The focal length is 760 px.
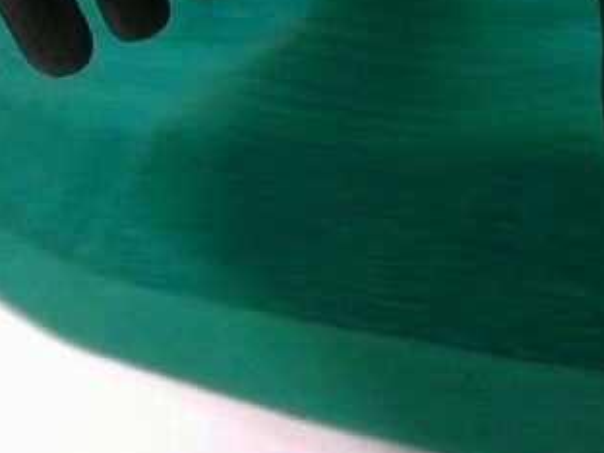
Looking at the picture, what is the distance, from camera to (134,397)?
0.215m

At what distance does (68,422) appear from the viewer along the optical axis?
0.223 m

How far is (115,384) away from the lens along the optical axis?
0.725 ft

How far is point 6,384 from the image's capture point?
242 millimetres

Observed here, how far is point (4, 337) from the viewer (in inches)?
10.01
